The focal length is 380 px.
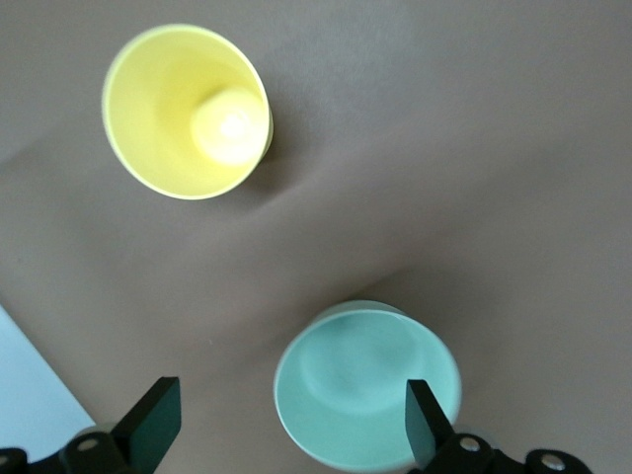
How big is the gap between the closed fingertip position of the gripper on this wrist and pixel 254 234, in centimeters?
12.6

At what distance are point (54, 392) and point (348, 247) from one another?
25.4 centimetres

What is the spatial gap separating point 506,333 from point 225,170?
0.751 feet

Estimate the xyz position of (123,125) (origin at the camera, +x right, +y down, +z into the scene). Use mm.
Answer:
(-91, -54, 178)

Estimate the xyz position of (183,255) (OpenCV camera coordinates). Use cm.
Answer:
(-9.6, 1.0, 27.0)

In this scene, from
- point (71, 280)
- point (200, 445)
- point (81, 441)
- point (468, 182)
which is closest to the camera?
point (81, 441)

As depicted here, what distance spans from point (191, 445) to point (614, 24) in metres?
0.416

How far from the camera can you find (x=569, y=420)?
0.296 meters

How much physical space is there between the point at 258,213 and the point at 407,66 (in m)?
0.134

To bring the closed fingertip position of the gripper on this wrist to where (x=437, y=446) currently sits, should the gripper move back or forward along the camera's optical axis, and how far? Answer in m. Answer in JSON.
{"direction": "back", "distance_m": 0.054}

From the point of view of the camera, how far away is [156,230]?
0.872 ft

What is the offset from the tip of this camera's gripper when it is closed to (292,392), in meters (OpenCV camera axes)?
(-0.009, 0.046, 0.110)

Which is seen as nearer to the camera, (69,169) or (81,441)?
(81,441)

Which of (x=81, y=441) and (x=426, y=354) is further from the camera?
(x=426, y=354)

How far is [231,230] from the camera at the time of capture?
0.265 meters

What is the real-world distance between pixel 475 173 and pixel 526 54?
2.98 inches

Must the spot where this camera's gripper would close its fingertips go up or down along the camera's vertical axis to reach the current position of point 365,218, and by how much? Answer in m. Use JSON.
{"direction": "up", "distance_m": 0.078}

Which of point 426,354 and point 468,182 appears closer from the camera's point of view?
point 468,182

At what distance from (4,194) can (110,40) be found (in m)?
0.129

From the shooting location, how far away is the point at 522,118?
0.790 ft

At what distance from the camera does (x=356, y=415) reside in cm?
29.6

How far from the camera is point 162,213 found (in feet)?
0.862

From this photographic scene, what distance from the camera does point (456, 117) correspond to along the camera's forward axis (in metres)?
0.242

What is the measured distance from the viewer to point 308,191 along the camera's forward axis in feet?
0.841

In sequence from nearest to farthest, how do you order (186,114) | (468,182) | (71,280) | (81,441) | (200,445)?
1. (81,441)
2. (186,114)
3. (468,182)
4. (71,280)
5. (200,445)

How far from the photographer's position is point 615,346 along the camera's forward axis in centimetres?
27.9

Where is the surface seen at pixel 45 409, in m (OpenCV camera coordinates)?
(-0.210, 0.129, 0.292)
